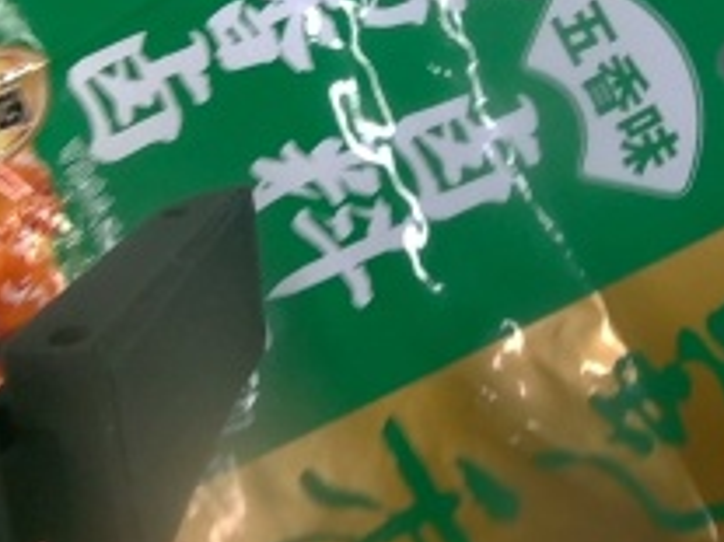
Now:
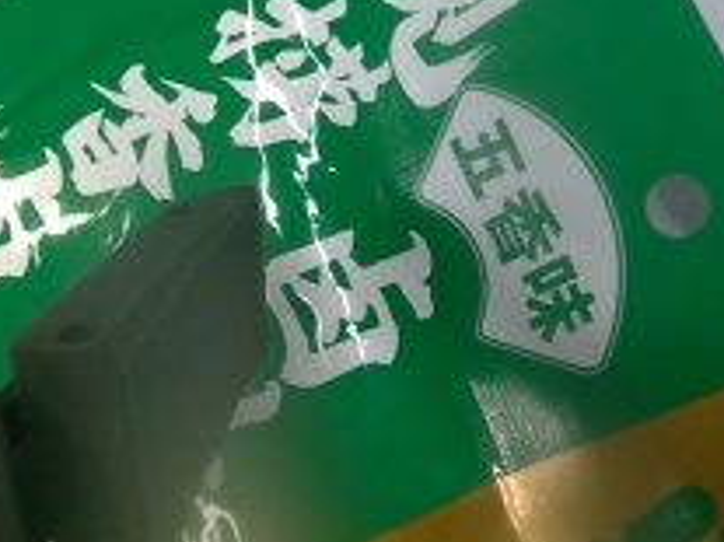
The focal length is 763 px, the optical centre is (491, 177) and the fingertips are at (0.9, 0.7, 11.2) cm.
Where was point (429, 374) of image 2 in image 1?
[537, 209]
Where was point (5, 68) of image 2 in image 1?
out of view
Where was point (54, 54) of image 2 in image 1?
out of view
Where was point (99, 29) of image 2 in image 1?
out of view
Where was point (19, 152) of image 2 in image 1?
[167, 35]
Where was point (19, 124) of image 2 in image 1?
[165, 11]
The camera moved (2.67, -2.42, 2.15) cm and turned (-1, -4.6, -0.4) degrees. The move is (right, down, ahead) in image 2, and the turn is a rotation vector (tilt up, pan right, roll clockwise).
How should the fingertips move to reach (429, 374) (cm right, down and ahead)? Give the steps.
In image 1: (537, 209)
Lens distortion: small
With the camera's turn undone = (537, 209) rotated by (1, 4.6, 0.4) degrees = (599, 196)
Disparity in y = 196 - 374 = -178 px
Pixels from centre = 196 - 177 = 19 px
Depth = (focal length * move down - pixels from centre * move ahead) / disparity = (763 * (-2.42) - 19 * 2.15) / (-178) = (-1846.46 - 40.85) / (-178) = -1887.31 / (-178) = 10.6 cm
Right of the camera = (x - centre x) * depth / focal length = (429 - 491) * 10.6 / 763 = -0.9 cm
Down from the camera = (y - centre y) * depth / focal length = (374 - 177) * 10.6 / 763 = 2.7 cm
Offset = (right, down, depth) - fingertips = (-0.9, 2.7, 10.6) - (0.9, 0.7, 11.2) = (-1.8, 2.0, -0.6) cm
If I closed now, would that point be between the fingertips? no
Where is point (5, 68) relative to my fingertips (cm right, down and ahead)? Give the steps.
In image 1: out of view, so can't triangulate
Depth ~ 12.2 cm
Right of the camera = (x - centre x) * depth / focal length = (5 - 491) * 12.2 / 763 = -7.8 cm
Down from the camera = (y - centre y) * depth / focal length = (68 - 177) * 12.2 / 763 = -1.7 cm
Offset = (right, down, depth) - fingertips = (-7.8, -1.7, 12.2) - (0.9, 0.7, 11.2) = (-8.7, -2.4, 1.0) cm
If I closed now, would that point be between the fingertips? no
